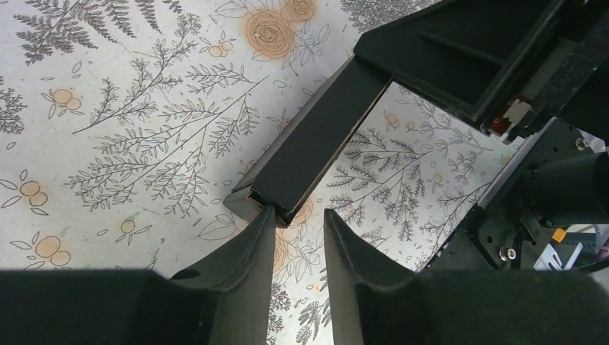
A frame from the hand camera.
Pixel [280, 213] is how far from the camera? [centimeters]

15.2 cm

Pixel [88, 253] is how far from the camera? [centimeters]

18.8 cm

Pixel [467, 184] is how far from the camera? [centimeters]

29.4 cm

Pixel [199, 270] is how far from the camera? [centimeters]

7.6 cm

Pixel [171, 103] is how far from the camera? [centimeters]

21.8 cm

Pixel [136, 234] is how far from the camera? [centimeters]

19.8 cm

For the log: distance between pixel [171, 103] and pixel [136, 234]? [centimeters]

9.3 cm

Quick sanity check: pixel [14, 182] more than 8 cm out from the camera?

yes

